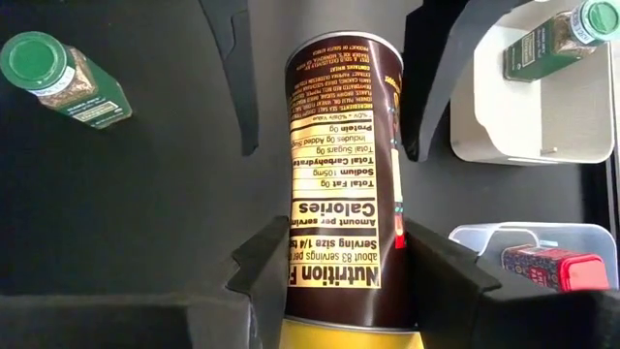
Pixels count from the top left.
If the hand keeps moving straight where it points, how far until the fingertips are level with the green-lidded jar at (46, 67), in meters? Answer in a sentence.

Depth-wise, along the approach, the green-lidded jar at (46, 67) lies in front of the fingers by 0.148 meters.

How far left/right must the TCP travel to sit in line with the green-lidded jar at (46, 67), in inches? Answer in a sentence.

The sideways correction needed to align the end effector with the green-lidded jar at (46, 67) is 8.4 inches left.

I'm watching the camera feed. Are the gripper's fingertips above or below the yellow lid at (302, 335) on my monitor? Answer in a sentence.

In the picture, the gripper's fingertips are above the yellow lid at (302, 335).

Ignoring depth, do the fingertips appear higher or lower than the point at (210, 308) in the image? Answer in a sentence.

The fingertips are higher in the image.

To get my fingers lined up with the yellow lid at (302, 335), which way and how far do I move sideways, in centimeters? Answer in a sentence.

Centering the tool tip on the yellow lid at (302, 335) calls for a sideways translation of 1.4 centimeters left.

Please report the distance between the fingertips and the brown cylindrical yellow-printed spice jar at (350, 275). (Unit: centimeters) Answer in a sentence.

The separation between the fingertips and the brown cylindrical yellow-printed spice jar at (350, 275) measures 2.5 centimeters.

